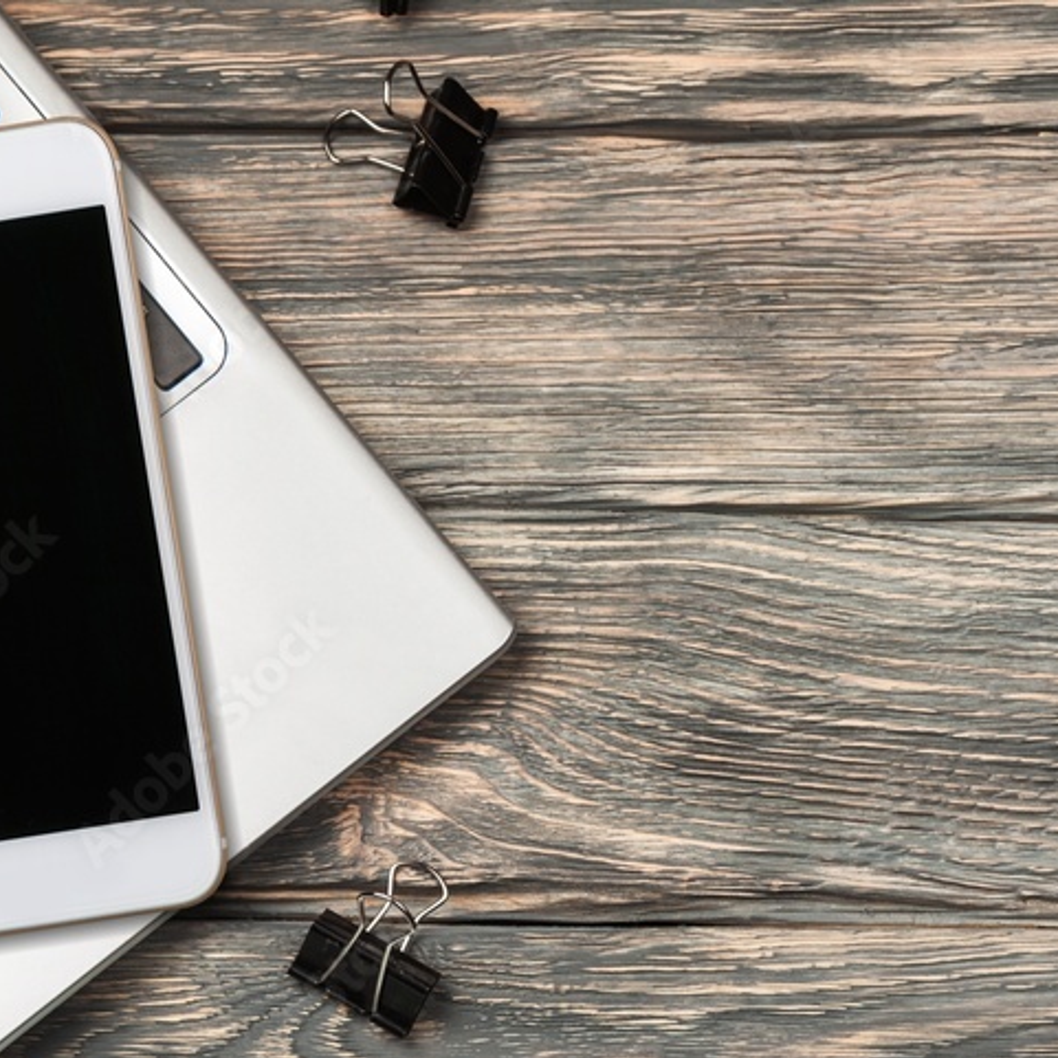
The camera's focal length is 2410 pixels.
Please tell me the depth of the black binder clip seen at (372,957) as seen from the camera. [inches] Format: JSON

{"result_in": 21.3}

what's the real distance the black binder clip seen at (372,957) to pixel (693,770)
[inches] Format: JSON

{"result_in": 3.4}

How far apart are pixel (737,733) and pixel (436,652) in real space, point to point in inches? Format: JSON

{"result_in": 3.0}

